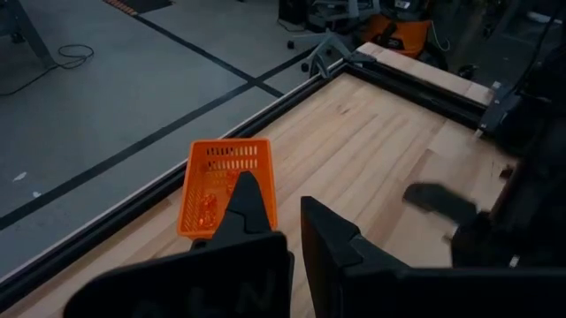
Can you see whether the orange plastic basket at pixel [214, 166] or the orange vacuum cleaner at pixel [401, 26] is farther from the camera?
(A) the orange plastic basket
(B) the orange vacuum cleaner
(B) the orange vacuum cleaner
